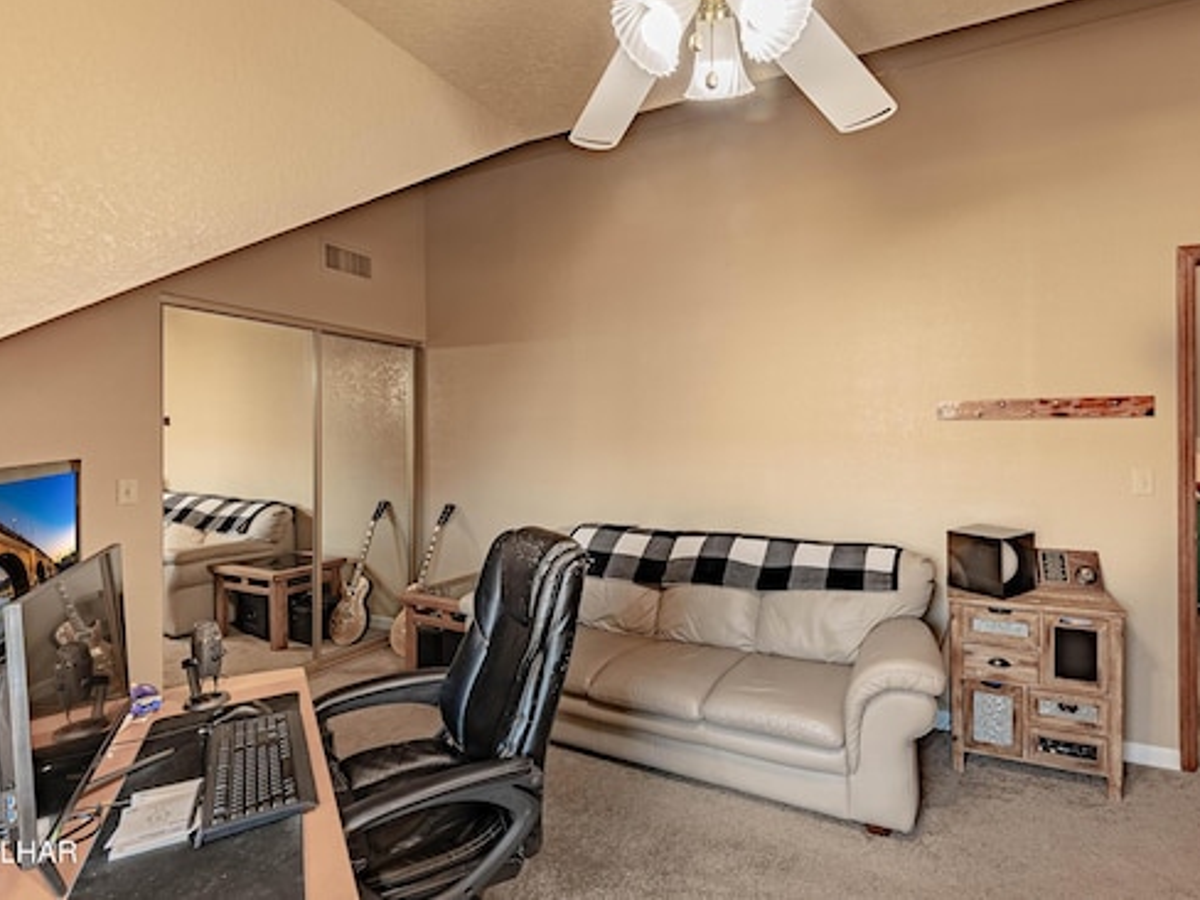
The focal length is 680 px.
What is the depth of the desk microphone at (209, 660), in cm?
177.6
